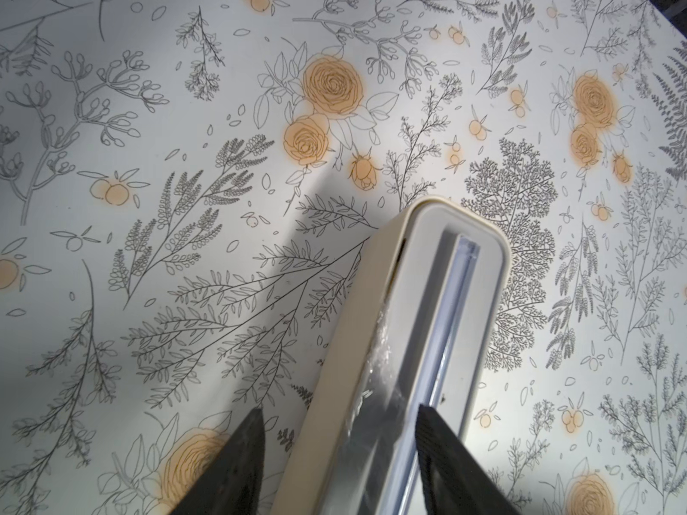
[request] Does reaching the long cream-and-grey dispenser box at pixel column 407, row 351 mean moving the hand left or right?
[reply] right
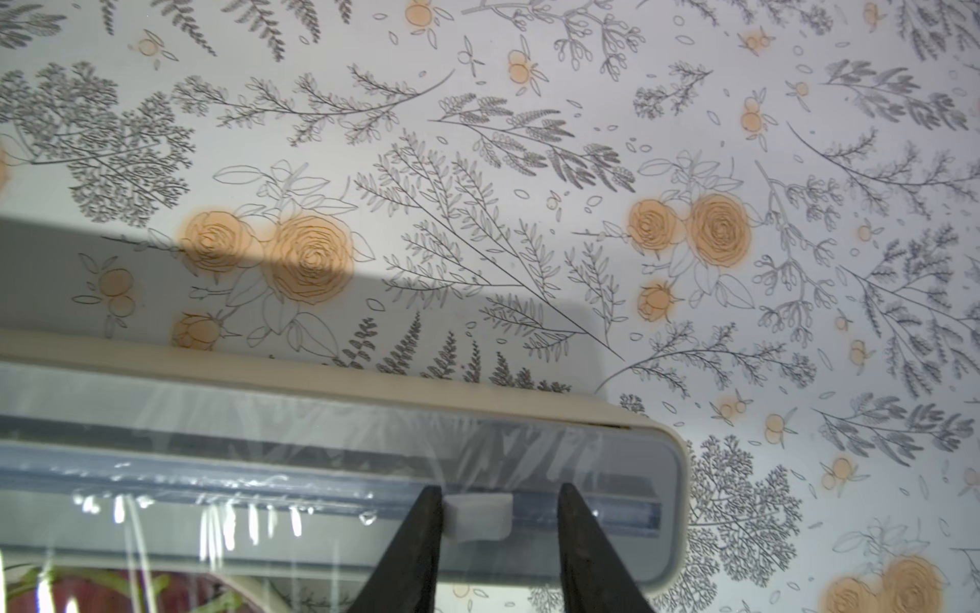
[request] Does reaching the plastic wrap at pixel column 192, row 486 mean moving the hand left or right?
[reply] left
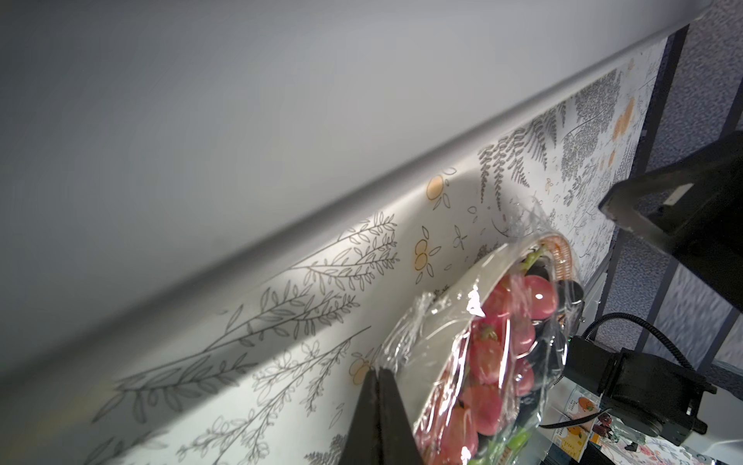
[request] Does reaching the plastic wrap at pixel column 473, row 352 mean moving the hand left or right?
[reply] right
